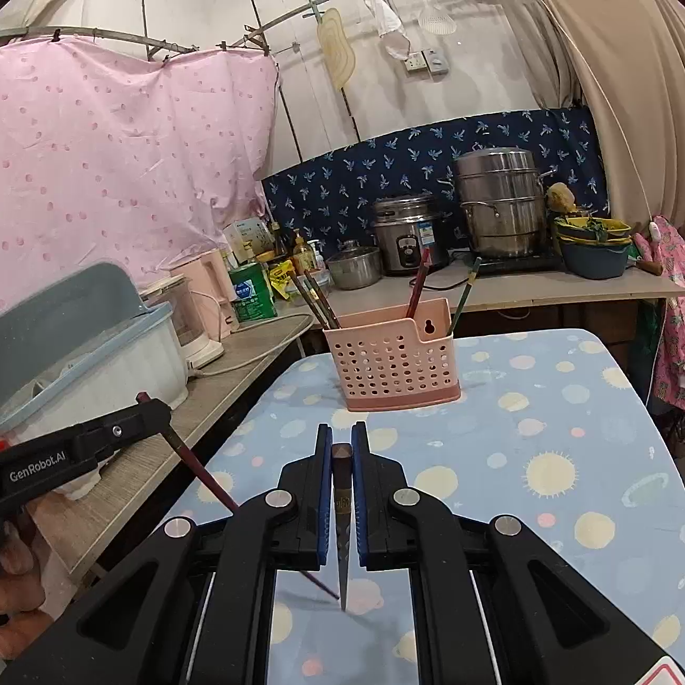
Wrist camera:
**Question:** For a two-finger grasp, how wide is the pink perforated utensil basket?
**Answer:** Around 18.0 cm

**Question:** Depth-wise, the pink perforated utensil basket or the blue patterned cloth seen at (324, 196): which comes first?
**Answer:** The pink perforated utensil basket

